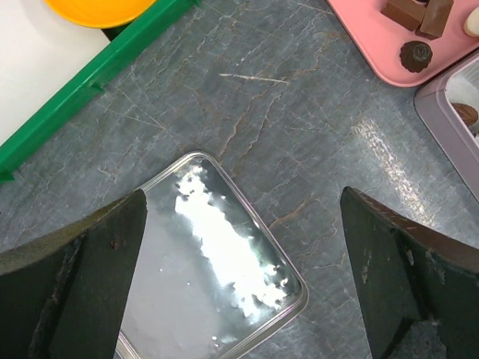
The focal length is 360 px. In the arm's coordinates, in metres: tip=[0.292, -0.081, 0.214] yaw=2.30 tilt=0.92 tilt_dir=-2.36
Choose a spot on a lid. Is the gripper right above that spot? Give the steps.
Lid: pixel (215, 271)
Where the gripper would land: (259, 178)
Offset right in the image ≈ -0.043 m
Offset up in the image ≈ -0.090 m
Image right, in the arm's axes = (cos(yaw), sin(yaw)) = (cos(2.30), sin(2.30)) = (-0.666, 0.746)
Image up, in the arm's axes = (-sin(yaw), cos(yaw)) = (-0.746, -0.666)
Move = offset right × image right + offset up × image up = -0.043 × (-0.666, 0.746) + (-0.090) × (-0.746, -0.666) = (0.096, 0.028) m
Goal = tip + move = (0.292, -0.081) + (0.096, 0.028) = (0.388, -0.053) m
Distance to move = √(0.096² + 0.028²) = 0.100 m
Lined up (within 0.02 m)? 0.100 ≥ 0.02, so no
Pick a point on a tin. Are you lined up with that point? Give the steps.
Tin: pixel (463, 146)
Where the gripper would land: (259, 178)
Offset right in the image ≈ 0.174 m
Offset up in the image ≈ 0.028 m
Image right, in the arm's axes = (cos(yaw), sin(yaw)) = (cos(2.30), sin(2.30)) = (-0.666, 0.746)
Image up, in the arm's axes = (-sin(yaw), cos(yaw)) = (-0.746, -0.666)
Move = offset right × image right + offset up × image up = 0.174 × (-0.666, 0.746) + 0.028 × (-0.746, -0.666) = (-0.137, 0.111) m
Goal = tip + move = (0.292, -0.081) + (-0.137, 0.111) = (0.155, 0.030) m
Distance to move = √((-0.137)² + 0.111²) = 0.176 m
Lined up (within 0.02 m)? 0.176 ≥ 0.02, so no
